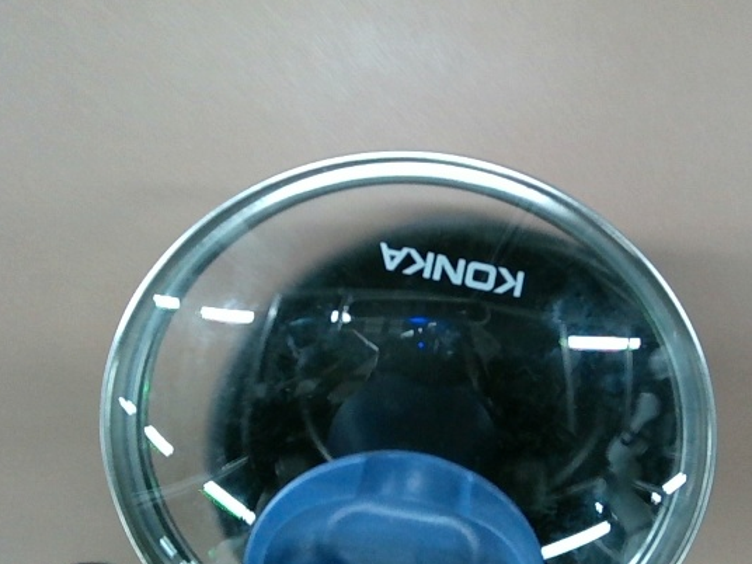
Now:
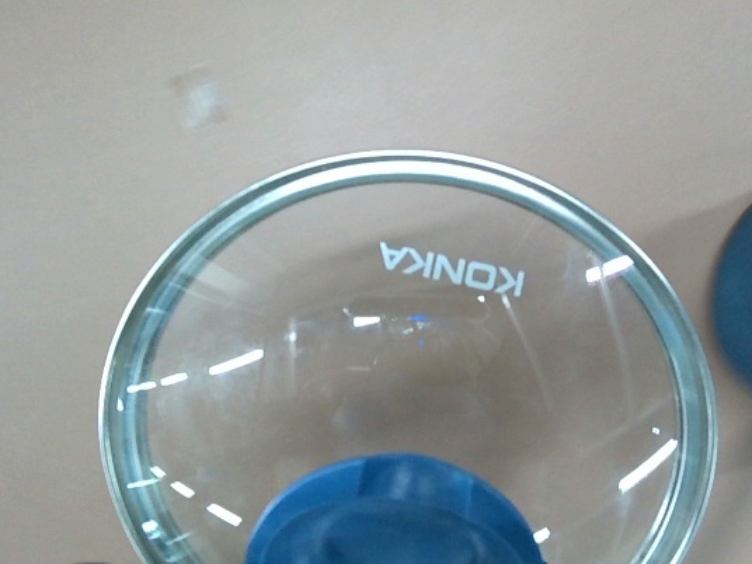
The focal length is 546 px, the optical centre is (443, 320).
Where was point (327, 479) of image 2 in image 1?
moved
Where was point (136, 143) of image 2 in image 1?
out of view
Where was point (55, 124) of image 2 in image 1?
out of view
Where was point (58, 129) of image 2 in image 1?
out of view
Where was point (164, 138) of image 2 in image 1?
out of view
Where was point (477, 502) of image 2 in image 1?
moved
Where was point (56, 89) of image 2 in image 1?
out of view
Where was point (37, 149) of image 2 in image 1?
out of view
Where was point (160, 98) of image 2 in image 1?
out of view
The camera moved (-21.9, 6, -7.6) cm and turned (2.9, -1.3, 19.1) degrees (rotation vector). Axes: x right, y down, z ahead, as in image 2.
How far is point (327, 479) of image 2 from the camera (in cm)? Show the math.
In image 1: it moved, so can't triangulate
Estimated depth ~ 12.1 cm
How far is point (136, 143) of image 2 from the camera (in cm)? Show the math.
In image 1: out of view, so can't triangulate
Estimated depth ~ 28.9 cm
